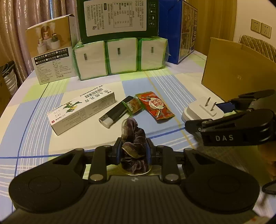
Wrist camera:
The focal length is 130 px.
Need depth of the dark purple velvet scrunchie located at x=133, y=138 from the camera. Reply in plain English.
Answer: About 146 millimeters from the camera.
What distance separates the black lighter located at x=114, y=114 from the camera? Reply in plain English.
Answer: The camera is 211 millimeters from the black lighter located at x=114, y=114.
Not the pixel distance, the real one: how far is the cardboard box located at x=238, y=72 from the small green candy located at x=133, y=106? Reply in plain English.
Answer: I'd say 224 millimeters.
Camera distance of the cardboard box located at x=238, y=72? Reply in plain English.
Answer: About 191 millimeters from the camera.
What is the depth value of the small green candy located at x=133, y=106? Reply in plain English.
Answer: I'd estimate 216 millimeters.
